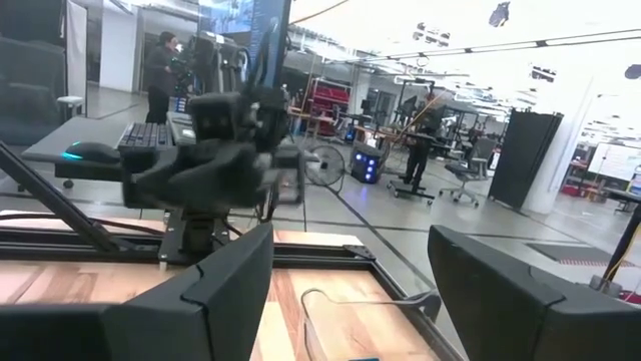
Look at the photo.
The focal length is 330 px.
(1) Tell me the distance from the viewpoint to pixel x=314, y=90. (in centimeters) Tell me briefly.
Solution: The range from the camera to pixel x=314, y=90 is 565.3 centimeters.
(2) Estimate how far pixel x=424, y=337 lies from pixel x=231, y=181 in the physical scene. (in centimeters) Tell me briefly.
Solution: distance from pixel x=231, y=181 to pixel x=424, y=337 is roughly 44.0 centimeters
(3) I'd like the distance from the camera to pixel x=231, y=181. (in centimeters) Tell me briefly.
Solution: In camera coordinates, pixel x=231, y=181 has a depth of 30.9 centimeters.
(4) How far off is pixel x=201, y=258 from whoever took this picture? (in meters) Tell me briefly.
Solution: Pixel x=201, y=258 has a depth from the camera of 0.606 meters.
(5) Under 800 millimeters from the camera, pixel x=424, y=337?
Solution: Yes.
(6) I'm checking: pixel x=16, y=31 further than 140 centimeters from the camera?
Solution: Yes.
